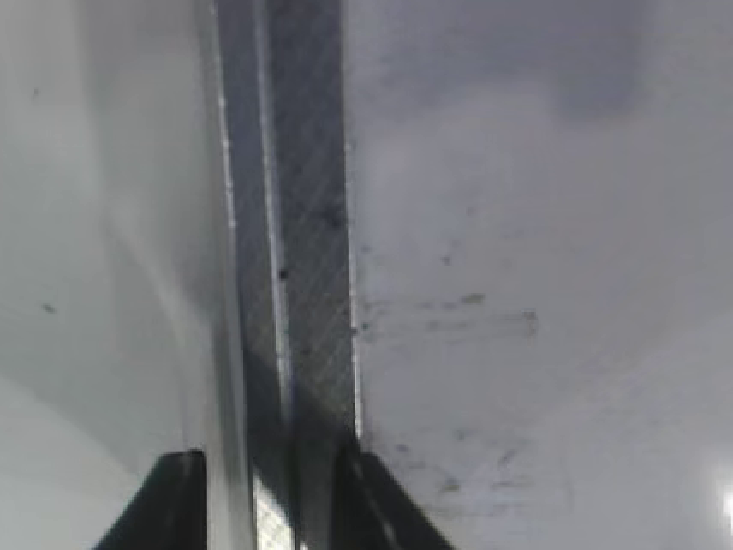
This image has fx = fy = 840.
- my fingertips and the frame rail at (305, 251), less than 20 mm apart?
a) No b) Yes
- a)
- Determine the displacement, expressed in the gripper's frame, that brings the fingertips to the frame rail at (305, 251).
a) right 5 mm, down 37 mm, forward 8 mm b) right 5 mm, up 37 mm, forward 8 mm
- b)
